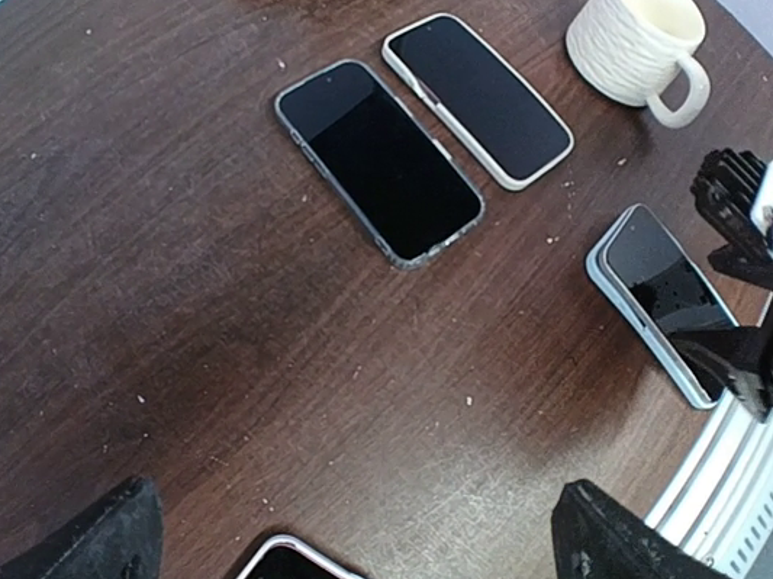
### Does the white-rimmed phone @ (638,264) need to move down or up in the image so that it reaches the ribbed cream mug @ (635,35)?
up

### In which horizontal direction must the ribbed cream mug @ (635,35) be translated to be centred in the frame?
left

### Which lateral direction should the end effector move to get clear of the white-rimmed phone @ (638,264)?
left

